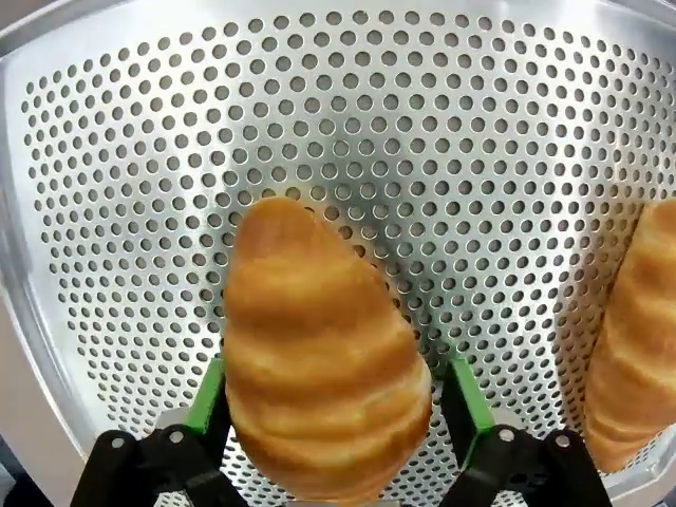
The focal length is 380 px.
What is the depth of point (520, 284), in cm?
13.3
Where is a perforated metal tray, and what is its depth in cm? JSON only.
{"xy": [484, 143], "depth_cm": 11.6}
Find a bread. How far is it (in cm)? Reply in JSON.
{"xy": [330, 382], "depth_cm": 9.8}
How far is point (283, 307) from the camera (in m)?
0.098
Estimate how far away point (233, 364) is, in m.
0.105
